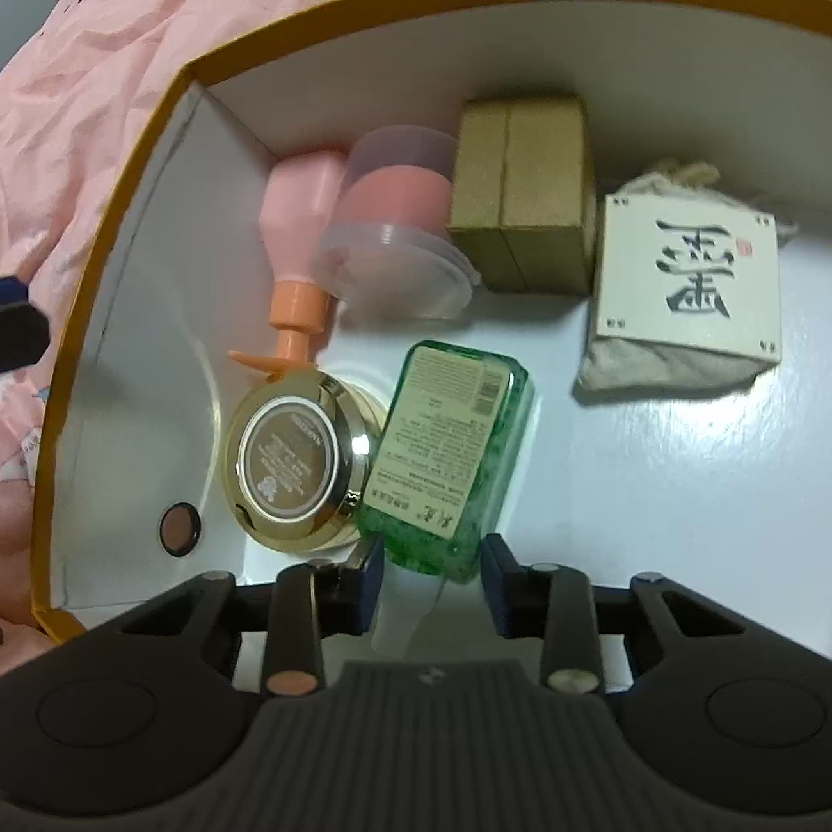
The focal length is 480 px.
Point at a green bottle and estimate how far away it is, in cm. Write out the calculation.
Position in the image: (443, 463)
Edges: (410, 569), (478, 351)
Size in pixels = √((478 - 410)² + (569 - 351)²) = 228 px
Actual size ≈ 7.8 cm
Depth = focal length · actual size / size in pixels = 480 · 7.8 / 228 = 16.4 cm
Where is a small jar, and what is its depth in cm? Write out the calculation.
Position in the image: (301, 440)
Edges: (276, 550), (318, 371)
Size in pixels = √((318 - 276)² + (550 - 371)²) = 184 px
Actual size ≈ 7.2 cm
Depth = focal length · actual size / size in pixels = 480 · 7.2 / 184 = 18.8 cm
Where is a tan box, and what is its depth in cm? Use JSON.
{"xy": [475, 215], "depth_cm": 13.7}
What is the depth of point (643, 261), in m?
0.15
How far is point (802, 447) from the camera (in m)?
0.14
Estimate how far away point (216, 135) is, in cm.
15.3
